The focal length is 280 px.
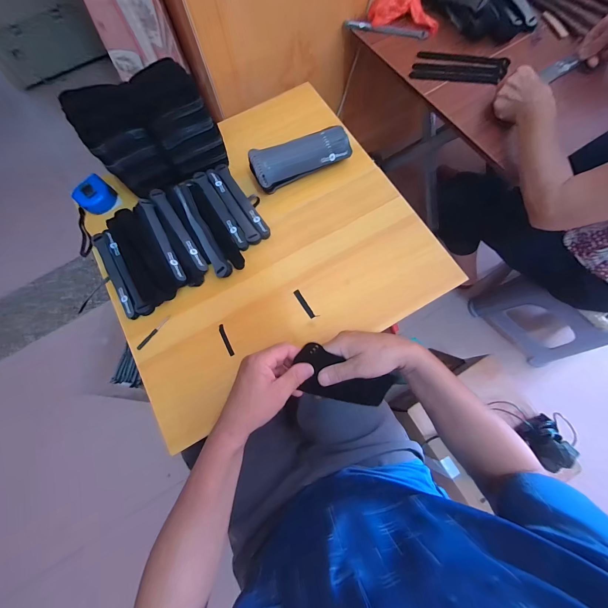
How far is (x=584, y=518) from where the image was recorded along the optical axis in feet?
0.87

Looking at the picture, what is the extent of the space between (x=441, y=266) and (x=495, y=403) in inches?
16.73

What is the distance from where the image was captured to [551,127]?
47.7 cm

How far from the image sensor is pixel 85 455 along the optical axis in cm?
156.7

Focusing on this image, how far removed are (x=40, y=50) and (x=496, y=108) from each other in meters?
1.90

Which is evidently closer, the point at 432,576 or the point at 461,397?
the point at 432,576

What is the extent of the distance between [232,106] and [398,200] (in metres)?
0.49

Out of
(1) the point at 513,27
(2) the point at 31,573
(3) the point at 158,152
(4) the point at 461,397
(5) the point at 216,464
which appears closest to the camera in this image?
(5) the point at 216,464

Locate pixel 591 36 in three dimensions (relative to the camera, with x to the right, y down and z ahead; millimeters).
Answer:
(599, -559, 584)

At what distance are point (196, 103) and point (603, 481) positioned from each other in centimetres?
241.7

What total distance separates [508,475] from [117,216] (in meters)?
0.72

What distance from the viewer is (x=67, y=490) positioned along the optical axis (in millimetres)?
1490

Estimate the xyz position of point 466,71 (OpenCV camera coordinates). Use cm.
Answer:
(35.8, -51.2, 61.8)

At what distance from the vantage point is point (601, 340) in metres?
0.70

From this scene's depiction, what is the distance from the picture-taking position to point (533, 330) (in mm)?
858

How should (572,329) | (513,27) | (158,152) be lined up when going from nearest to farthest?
(158,152) < (513,27) < (572,329)

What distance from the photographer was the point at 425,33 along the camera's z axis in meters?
0.65

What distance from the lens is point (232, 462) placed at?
0.32 meters

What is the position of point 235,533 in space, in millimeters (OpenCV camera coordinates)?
(-120, 402, 490)

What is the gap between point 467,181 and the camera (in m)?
0.73

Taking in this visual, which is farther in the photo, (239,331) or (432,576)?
(239,331)

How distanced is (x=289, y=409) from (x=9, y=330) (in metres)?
1.18
